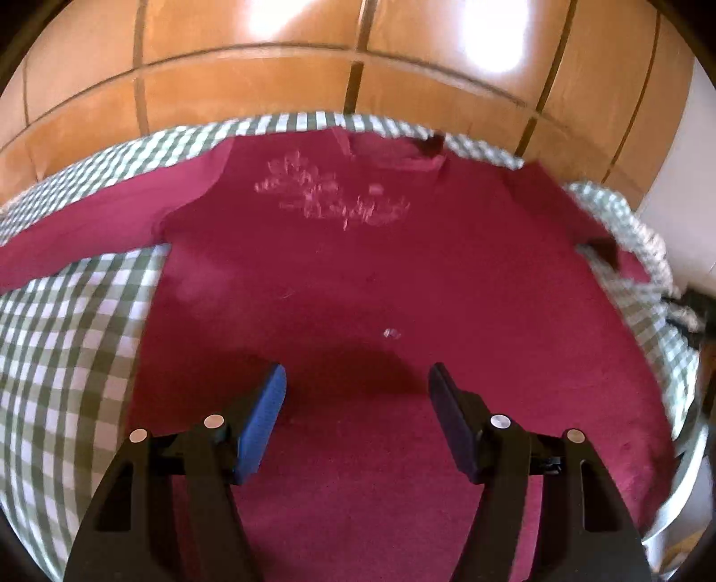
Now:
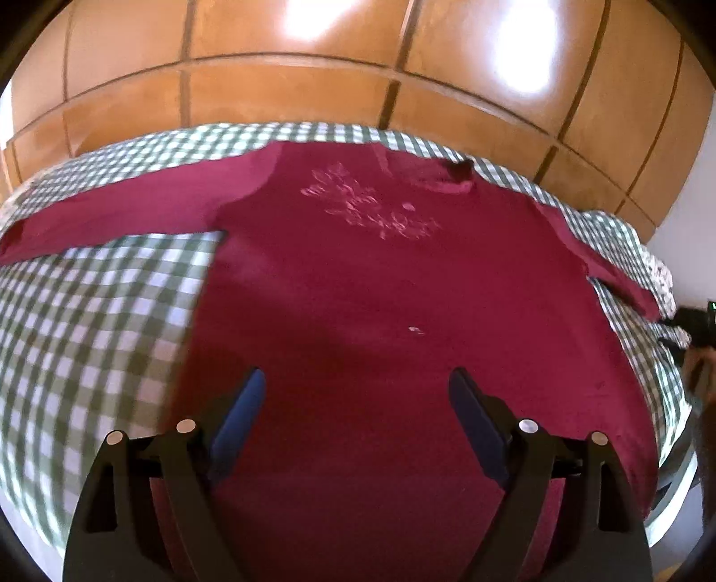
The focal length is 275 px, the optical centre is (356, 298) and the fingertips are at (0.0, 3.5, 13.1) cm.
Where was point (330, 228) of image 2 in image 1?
[287, 224]
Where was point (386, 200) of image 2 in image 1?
[349, 186]
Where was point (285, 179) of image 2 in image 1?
[237, 176]
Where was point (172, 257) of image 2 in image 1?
[122, 279]
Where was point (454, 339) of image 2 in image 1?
[433, 329]
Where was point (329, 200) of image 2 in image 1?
[284, 194]
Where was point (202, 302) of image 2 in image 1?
[150, 326]
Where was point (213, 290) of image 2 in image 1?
[159, 310]
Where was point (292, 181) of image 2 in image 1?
[246, 178]
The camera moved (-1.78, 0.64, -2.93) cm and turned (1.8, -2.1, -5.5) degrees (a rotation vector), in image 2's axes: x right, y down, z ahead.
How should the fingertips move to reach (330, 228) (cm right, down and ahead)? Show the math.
In image 1: (287, 224)
Lens distortion: too large to triangulate
Depth by eye ≈ 21.9 cm
Right of the camera = (x - centre x) * depth / focal length = (330 - 356) * 21.9 / 275 = -2.1 cm
Down from the camera = (y - centre y) * depth / focal length = (228 - 298) * 21.9 / 275 = -5.6 cm
Offset = (right, down, depth) - fingertips = (-2.1, -5.6, 21.9) - (0.0, 3.5, 13.1) = (-2.1, -9.1, 8.8) cm
Between the fingers? no
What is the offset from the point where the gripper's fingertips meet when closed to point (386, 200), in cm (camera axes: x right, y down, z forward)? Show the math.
In image 1: (349, 186)
Lens distortion: small
With the camera's turn undone = (349, 186) rotated by (-1.8, 2.1, 5.5) degrees = (369, 196)
Disparity in x = 369 - 386 = -17 px
Pixels from centre = 369 - 356 = 13 px
Depth = (focal length * move right - pixels from centre * move ahead) / disparity = (275 * (-1.78) - 13 * (-2.93)) / (-17) = (-489.5 - (-38.09)) / (-17) = -451.41 / (-17) = 26.6 cm
Right of the camera ≈ 3.1 cm
Down from the camera ≈ -10.0 cm
Offset = (right, down, depth) - fingertips = (3.1, -10.0, 26.6) - (0.0, 3.5, 13.1) = (3.1, -13.5, 13.5) cm
Between the fingers? no
